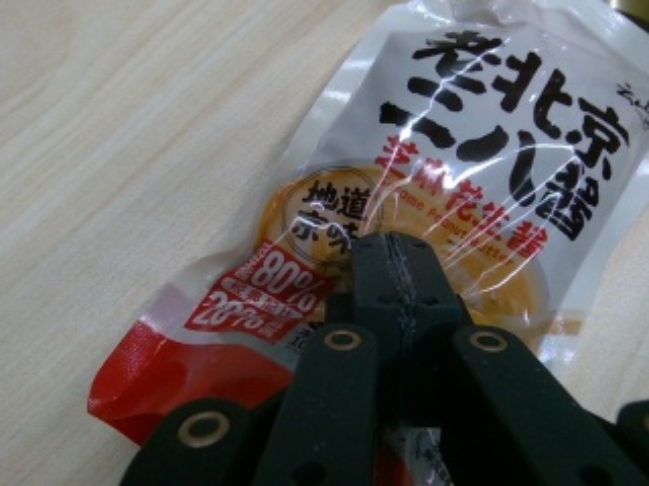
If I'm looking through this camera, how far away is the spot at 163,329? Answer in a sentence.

In this image, the depth of the spot at 163,329 is roughly 85mm.

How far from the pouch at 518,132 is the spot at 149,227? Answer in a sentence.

The real-world distance between the spot at 149,227 and the pouch at 518,132 is approximately 97mm.

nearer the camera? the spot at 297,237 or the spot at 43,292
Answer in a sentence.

Of the spot at 297,237 and the spot at 43,292, the one in front from the camera's view is the spot at 297,237.

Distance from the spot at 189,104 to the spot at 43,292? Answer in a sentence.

The 3D distance between the spot at 43,292 and the spot at 189,104 comes to 63mm.

